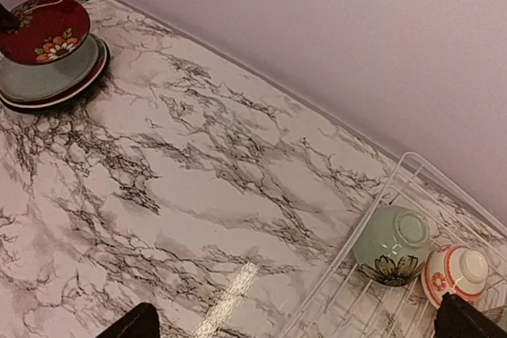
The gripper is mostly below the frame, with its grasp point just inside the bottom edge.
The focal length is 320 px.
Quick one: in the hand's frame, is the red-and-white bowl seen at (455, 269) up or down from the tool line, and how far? Move 21.2 cm down.
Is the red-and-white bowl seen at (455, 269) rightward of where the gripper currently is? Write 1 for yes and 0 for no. 1
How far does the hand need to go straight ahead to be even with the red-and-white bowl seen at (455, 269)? 21.6 cm or so.
